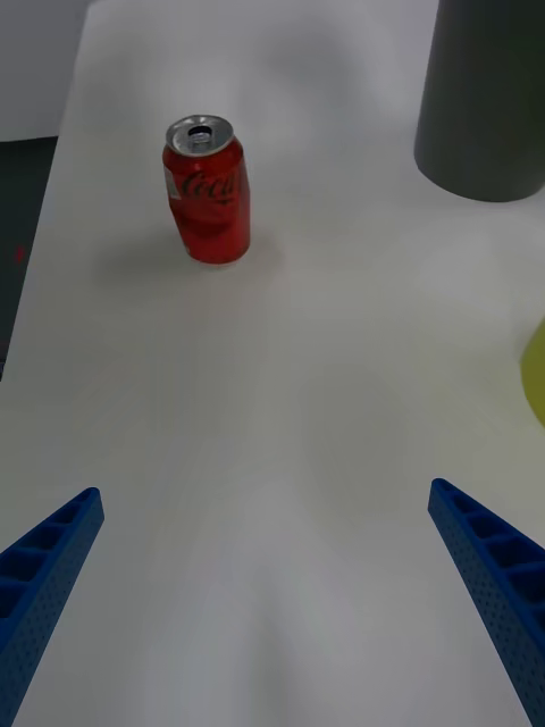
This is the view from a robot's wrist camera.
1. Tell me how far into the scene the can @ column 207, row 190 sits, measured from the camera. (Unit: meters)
0.357 m
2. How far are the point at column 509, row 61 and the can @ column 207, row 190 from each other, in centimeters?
28.1 cm
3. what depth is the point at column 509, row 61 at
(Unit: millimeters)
375 mm
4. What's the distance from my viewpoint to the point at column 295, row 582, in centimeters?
28.8 cm
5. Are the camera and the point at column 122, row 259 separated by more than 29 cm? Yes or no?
yes
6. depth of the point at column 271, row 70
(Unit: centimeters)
65.5 cm
